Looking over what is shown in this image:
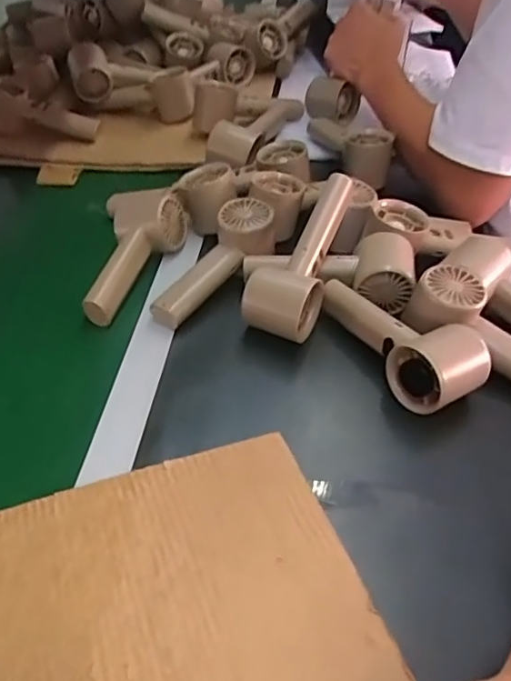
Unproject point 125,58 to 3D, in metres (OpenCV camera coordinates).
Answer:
(-0.187, -0.400, 0.873)

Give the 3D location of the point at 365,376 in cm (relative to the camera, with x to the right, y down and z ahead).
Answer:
(9.1, 3.1, 49.5)

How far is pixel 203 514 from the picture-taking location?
390 mm

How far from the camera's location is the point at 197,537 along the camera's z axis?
0.38m

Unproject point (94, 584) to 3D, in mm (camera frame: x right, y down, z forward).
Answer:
(-102, 153, 351)

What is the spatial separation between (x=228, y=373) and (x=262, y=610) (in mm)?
210

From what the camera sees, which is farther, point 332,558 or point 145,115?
point 145,115

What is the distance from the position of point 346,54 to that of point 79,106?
356 mm

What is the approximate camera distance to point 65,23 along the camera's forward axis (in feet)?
2.82

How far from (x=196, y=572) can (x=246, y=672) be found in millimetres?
67

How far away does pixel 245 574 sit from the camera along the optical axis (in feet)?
1.19

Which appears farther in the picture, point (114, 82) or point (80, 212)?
point (114, 82)

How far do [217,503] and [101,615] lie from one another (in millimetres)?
105

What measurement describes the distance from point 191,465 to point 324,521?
0.339 ft

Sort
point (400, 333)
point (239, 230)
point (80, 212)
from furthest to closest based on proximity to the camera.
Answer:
point (80, 212) → point (239, 230) → point (400, 333)

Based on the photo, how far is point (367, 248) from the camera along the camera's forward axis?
56.1 centimetres

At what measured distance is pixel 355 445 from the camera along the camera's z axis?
0.46m

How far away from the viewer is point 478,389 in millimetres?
486

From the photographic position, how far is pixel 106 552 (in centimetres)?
36.8

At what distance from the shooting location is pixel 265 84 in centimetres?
92.9

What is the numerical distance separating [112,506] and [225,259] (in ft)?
0.85

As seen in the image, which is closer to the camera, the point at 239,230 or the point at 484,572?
the point at 484,572

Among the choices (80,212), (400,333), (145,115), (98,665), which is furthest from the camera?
(145,115)
